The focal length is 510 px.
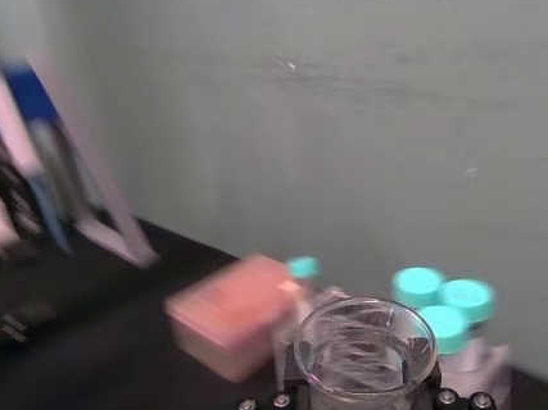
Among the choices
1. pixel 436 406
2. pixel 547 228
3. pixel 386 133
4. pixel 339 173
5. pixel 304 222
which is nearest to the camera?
pixel 436 406

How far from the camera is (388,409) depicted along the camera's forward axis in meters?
0.13

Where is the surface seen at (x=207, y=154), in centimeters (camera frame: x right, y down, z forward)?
(-13.5, -10.5, 105.6)

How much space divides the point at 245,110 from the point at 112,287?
1.529 ft

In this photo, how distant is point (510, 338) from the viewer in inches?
28.26

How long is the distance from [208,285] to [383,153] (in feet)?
1.27

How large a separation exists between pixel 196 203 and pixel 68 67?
53.0 centimetres

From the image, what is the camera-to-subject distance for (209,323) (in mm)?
450

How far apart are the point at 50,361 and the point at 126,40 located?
819 mm

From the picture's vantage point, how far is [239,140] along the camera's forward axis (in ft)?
3.18

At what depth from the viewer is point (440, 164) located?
27.38 inches

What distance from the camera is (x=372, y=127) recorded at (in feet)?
2.47

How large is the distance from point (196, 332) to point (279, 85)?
0.52m

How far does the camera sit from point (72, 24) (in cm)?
124.2

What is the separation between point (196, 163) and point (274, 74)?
12.53 inches

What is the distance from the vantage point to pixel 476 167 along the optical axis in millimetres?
660

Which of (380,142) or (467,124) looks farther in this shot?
(380,142)

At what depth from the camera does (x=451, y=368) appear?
13.70 inches

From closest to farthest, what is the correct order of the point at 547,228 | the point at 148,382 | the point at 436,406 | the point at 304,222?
the point at 436,406
the point at 148,382
the point at 547,228
the point at 304,222

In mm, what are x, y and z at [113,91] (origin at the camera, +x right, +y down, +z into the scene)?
(-375, -269, 1216)

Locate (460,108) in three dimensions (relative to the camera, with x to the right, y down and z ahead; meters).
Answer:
(0.248, -0.129, 0.646)

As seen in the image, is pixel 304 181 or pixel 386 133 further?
pixel 304 181
